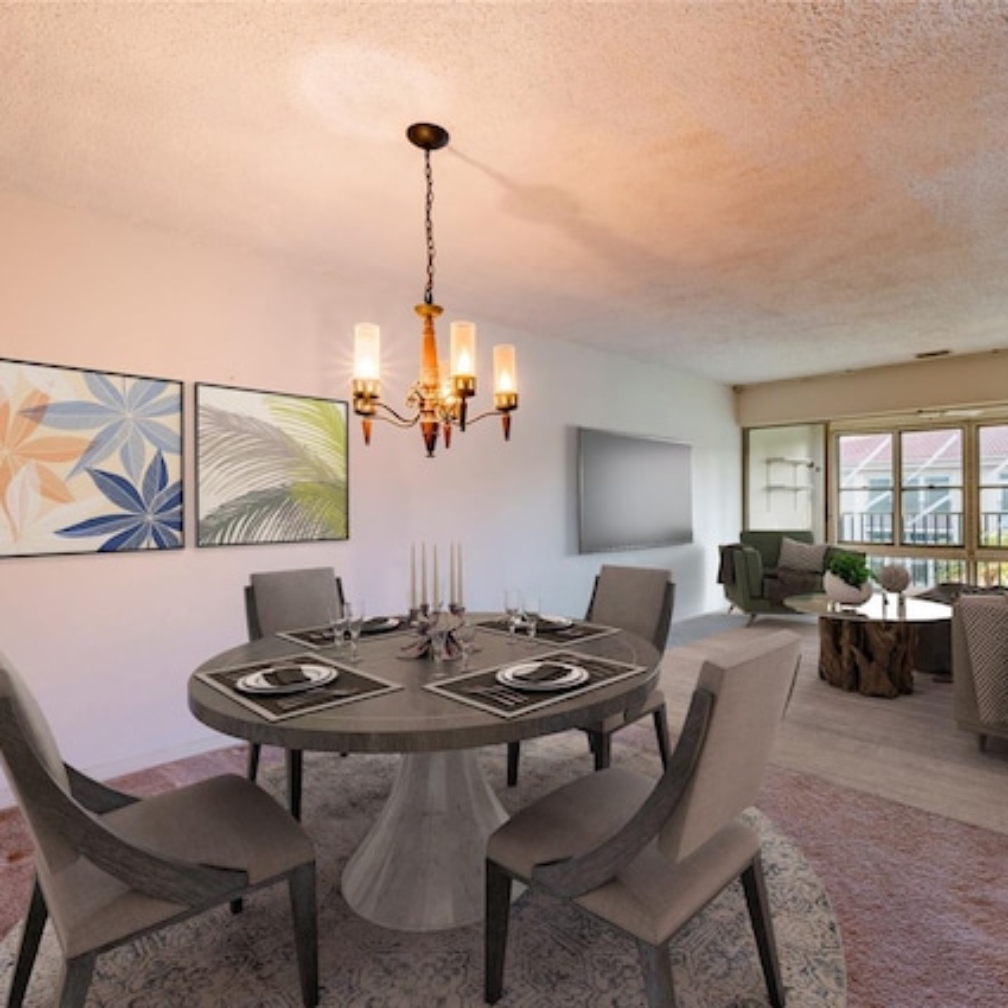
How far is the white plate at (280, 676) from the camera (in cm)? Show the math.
Edge pixels: (234, 686), (338, 671)
True size ≈ 26.8 cm
Size in the image = sqrt((338 - 234)^2 + (686 - 671)^2) = 105 px
Focal length ≈ 660 px
Distance from the camera = focal length * true size / size in the image = 660 * 26.8 / 105 = 168.5 cm
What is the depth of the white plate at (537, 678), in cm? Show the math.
Edge pixels: (495, 676), (589, 676)
True size ≈ 24.0 cm
Size in the image = 589 - 495 = 94 px
Distance from the camera = focal length * true size / size in the image = 660 * 24.0 / 94 = 168.5 cm
